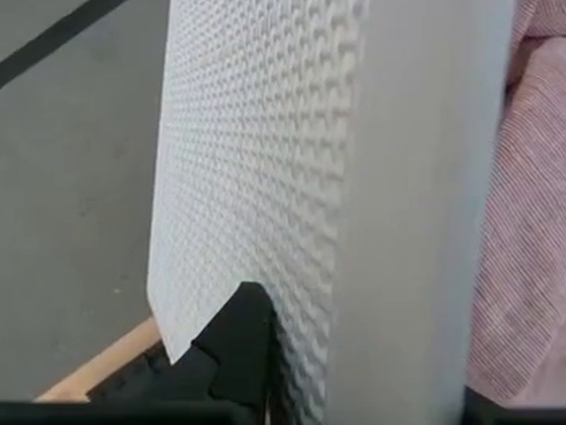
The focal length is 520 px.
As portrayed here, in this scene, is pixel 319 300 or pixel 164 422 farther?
pixel 319 300

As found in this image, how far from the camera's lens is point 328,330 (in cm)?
6.9

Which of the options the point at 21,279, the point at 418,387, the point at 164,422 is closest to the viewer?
the point at 164,422

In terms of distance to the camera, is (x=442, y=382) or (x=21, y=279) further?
(x=21, y=279)

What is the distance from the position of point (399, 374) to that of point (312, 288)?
0.019 metres

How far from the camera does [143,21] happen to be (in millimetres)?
1394

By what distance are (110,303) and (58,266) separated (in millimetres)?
161

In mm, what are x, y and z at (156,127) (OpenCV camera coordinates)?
(-321, -214, 1294)

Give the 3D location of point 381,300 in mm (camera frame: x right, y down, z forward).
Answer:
(12, 10, 64)

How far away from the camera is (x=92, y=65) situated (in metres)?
1.361

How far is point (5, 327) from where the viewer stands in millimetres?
1172

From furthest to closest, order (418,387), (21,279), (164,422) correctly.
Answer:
1. (21,279)
2. (418,387)
3. (164,422)

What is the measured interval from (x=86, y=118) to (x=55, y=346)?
1.898ft

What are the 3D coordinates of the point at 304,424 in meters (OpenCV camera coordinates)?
(0.003, 0.030, 0.076)

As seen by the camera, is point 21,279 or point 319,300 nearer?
point 319,300

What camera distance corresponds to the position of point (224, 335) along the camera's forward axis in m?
0.073

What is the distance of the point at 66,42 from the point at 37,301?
2.339 feet

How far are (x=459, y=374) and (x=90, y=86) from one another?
143.0 centimetres

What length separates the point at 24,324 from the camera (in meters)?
1.173

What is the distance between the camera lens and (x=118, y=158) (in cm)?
127.6

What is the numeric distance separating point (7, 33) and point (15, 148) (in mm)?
372

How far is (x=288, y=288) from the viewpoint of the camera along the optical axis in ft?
0.278

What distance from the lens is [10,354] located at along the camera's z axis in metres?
1.156
